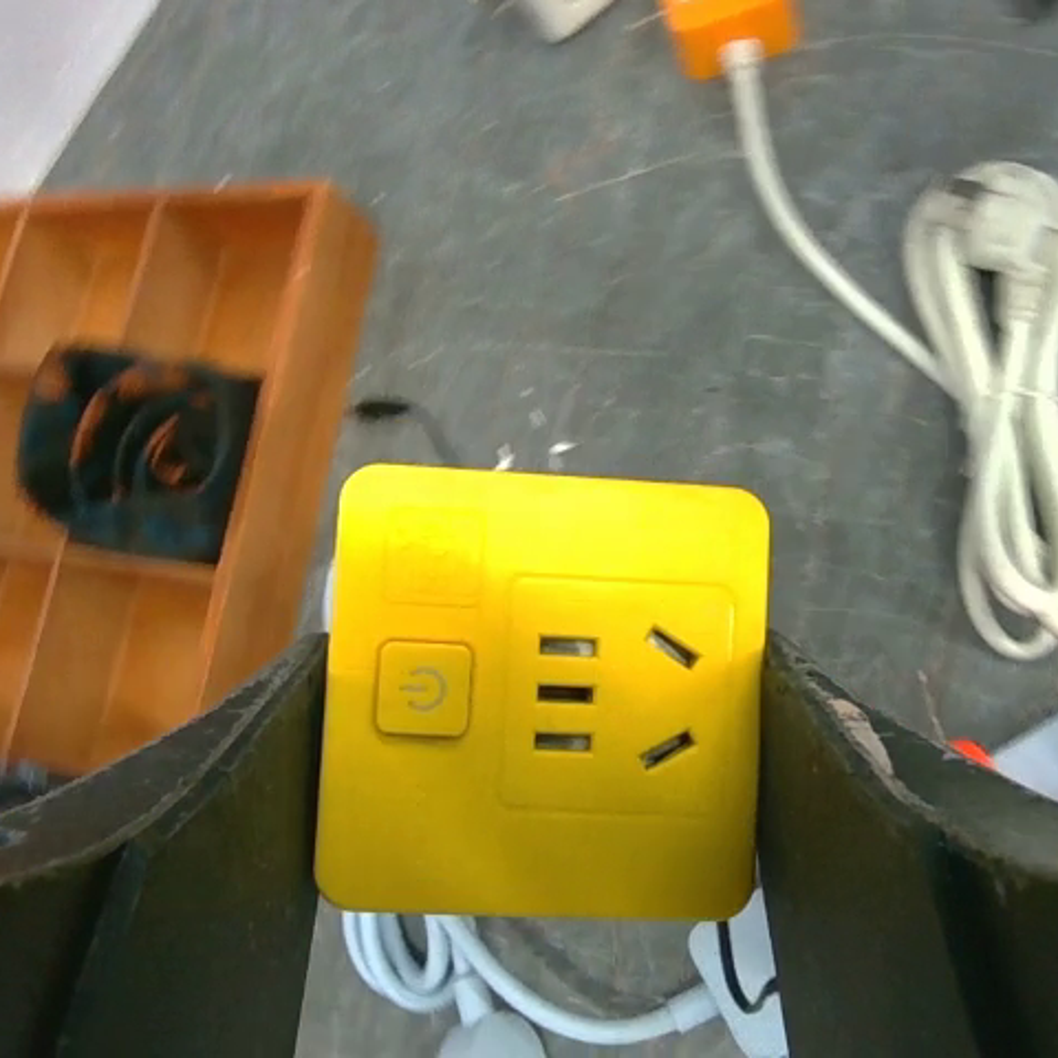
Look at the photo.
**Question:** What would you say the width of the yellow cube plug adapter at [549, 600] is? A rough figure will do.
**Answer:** 2 inches

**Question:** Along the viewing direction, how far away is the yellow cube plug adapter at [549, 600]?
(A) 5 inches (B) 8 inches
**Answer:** (A)

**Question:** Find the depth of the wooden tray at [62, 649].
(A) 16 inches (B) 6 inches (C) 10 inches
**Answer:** (A)

